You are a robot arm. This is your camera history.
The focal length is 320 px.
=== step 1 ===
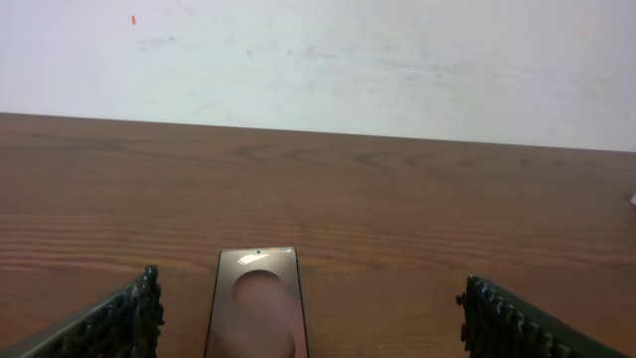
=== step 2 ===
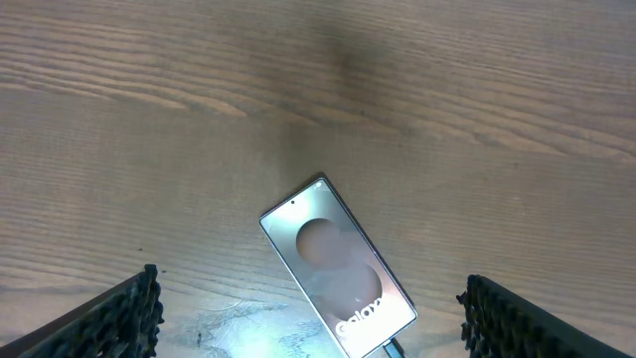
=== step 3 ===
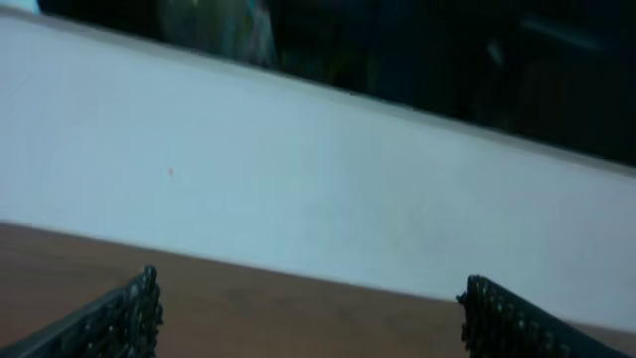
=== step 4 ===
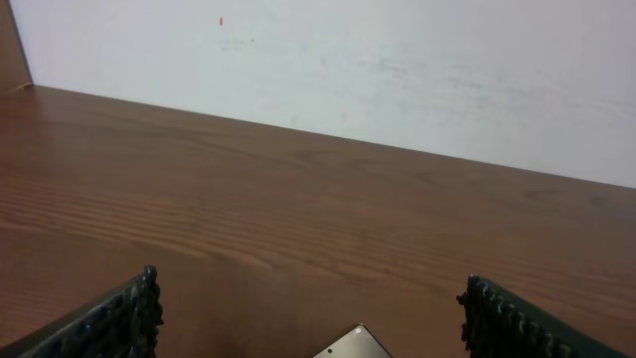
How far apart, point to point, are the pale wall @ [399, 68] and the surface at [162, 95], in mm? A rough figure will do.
433mm
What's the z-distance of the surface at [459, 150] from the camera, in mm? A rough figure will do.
639mm
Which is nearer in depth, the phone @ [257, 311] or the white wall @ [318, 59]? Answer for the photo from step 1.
the phone
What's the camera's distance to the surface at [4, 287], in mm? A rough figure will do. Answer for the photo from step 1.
265mm
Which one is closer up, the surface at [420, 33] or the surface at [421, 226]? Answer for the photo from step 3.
the surface at [420, 33]
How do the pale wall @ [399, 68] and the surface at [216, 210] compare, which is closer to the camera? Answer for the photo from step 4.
the surface at [216, 210]
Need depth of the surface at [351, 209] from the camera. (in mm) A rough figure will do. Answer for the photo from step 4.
432mm
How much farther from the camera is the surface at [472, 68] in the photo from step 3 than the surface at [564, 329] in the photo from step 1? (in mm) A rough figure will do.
550mm
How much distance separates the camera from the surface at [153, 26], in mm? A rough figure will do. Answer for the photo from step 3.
536mm
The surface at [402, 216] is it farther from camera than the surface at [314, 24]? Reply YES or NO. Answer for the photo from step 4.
NO
